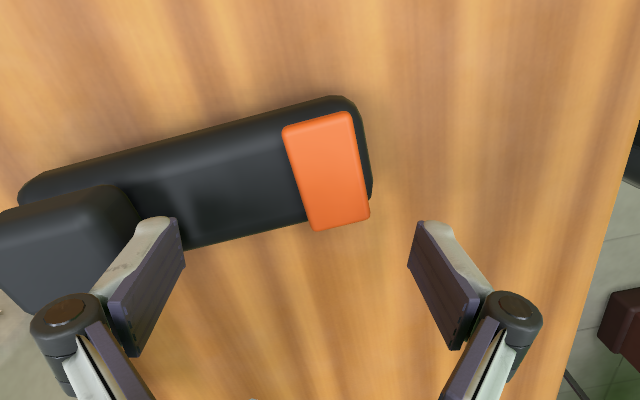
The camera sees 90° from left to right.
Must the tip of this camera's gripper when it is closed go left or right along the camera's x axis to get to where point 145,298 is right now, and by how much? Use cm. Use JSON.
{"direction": "left", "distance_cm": 4.6}

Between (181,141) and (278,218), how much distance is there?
54mm

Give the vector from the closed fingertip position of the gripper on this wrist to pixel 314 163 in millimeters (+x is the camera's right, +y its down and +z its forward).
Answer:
(6, -32, -7)

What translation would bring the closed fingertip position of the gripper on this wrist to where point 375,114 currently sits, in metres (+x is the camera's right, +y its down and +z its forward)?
(0.036, -0.060, 0.023)

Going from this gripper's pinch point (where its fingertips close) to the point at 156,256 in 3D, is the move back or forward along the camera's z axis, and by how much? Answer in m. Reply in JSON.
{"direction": "back", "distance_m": 0.028}

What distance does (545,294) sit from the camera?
0.231 m

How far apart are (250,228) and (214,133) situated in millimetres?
46

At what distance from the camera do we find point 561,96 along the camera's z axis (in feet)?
0.525

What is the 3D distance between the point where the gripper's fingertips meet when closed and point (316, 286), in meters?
0.087

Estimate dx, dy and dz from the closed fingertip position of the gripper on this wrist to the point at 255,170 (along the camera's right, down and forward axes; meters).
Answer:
(-0.019, -0.030, 0.001)

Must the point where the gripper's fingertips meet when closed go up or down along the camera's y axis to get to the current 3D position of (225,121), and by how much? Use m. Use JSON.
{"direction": "up", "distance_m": 0.056}

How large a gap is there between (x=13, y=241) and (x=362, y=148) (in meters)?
0.135

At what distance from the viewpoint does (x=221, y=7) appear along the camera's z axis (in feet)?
0.432

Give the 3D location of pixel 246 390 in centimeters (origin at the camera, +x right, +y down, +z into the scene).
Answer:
(-6.0, 15.7, 26.3)

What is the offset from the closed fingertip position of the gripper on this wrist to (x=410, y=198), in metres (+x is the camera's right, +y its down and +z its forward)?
(0.060, -0.019, 0.048)

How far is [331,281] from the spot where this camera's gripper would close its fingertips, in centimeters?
8.5

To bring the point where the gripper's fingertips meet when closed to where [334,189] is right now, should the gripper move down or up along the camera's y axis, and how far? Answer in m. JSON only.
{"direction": "up", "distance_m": 0.022}

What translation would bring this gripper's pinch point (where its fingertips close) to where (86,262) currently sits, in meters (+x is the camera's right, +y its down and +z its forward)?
(-0.079, 0.006, -0.016)

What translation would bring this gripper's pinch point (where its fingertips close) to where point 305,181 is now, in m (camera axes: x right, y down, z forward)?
(0.002, -0.025, -0.004)

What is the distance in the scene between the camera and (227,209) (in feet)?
0.473
